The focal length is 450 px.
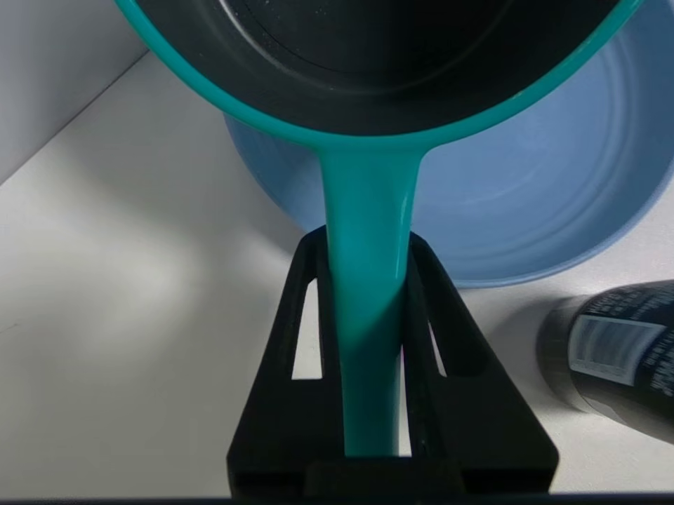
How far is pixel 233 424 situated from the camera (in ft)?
0.608

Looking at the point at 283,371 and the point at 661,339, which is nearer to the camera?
the point at 283,371

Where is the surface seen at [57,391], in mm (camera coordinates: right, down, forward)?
(-119, 59, 187)

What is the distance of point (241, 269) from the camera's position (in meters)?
0.200

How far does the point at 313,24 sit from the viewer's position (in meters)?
0.124

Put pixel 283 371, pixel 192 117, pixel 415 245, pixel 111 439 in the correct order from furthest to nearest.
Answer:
pixel 192 117 → pixel 111 439 → pixel 415 245 → pixel 283 371

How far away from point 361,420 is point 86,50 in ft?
0.634

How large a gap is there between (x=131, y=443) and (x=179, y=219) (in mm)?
98

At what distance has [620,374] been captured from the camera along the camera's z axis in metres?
0.132

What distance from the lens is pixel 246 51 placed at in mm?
119

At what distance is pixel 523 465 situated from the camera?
67mm

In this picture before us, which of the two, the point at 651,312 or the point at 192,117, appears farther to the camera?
the point at 192,117

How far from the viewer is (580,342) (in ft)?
0.511

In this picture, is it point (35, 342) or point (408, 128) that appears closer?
point (408, 128)

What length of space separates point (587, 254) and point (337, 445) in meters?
0.144

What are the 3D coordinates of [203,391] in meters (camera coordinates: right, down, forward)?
(-0.056, 0.059, 0.188)

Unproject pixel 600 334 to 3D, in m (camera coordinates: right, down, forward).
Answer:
(0.085, 0.026, 0.147)

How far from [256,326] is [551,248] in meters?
0.126

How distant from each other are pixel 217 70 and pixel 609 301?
14.6cm

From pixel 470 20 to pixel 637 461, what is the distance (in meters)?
0.181

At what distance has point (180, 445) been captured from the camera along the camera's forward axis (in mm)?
183

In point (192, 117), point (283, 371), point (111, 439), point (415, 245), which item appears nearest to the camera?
point (283, 371)

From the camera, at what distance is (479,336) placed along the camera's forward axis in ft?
0.302
